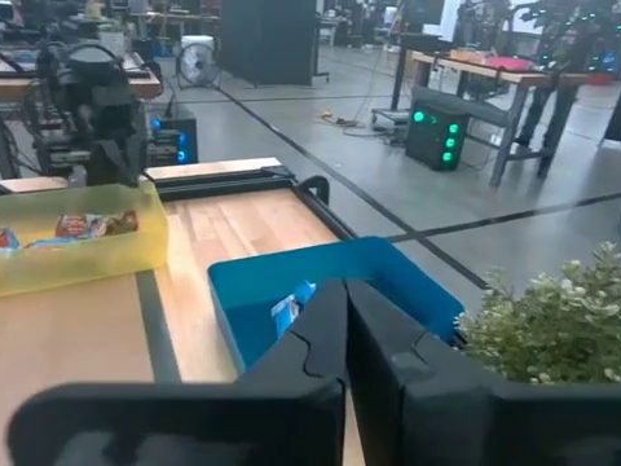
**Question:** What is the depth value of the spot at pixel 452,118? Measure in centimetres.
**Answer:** 343.7 cm.

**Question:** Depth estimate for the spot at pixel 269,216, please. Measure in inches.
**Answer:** Roughly 30.5 in.

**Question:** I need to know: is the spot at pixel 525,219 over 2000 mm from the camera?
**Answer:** Yes

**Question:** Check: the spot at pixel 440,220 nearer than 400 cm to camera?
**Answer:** Yes

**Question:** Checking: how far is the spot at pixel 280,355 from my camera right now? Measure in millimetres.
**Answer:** It's roughly 66 mm from the lens.

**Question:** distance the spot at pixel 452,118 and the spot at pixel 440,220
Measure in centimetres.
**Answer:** I get 113.9 cm.

